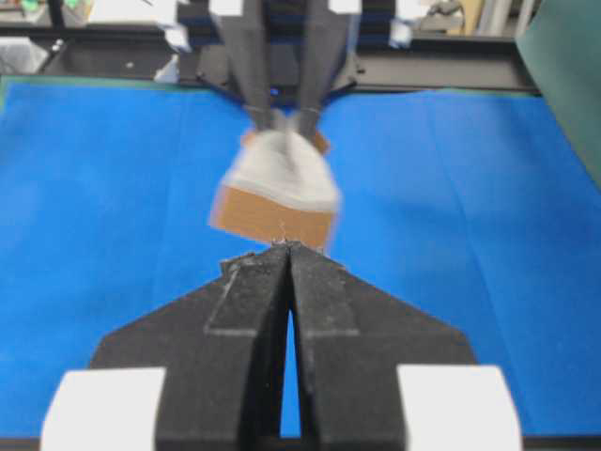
Operator: In this picture, how far from the camera is the point at 335,150? Answer in a sentence.
Robot: The z-distance from the camera to the point at 335,150 is 67.7 cm.
Operator: Where along the depth axis is the point at 502,157, counting from the camera? Answer in a sentence.
Robot: The distance between the lens and the point at 502,157 is 68.6 cm.
Operator: Judging by depth only, is the point at 377,123 nearer to the viewer than the point at 386,229?
Robot: no
Operator: What's the z-distance of the point at 478,83 from the camera? Answer in a sentence.
Robot: The z-distance from the camera to the point at 478,83 is 83.4 cm.
Operator: Tell me: the point at 69,249 or the point at 596,163, which is nearer the camera? Answer in a sentence.
Robot: Between the point at 69,249 and the point at 596,163, the one more in the foreground is the point at 69,249.
